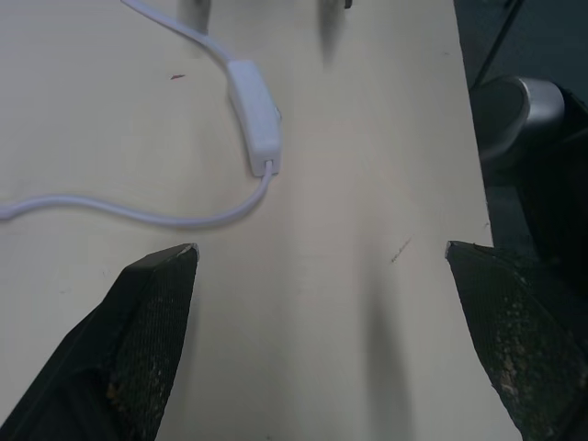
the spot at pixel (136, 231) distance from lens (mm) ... 159
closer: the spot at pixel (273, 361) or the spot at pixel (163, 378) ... spot at pixel (163, 378)
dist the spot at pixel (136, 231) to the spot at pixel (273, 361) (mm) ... 82
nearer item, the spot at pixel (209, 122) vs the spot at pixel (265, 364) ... spot at pixel (265, 364)
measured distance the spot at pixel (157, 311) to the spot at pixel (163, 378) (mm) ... 14
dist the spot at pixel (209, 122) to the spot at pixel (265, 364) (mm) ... 121
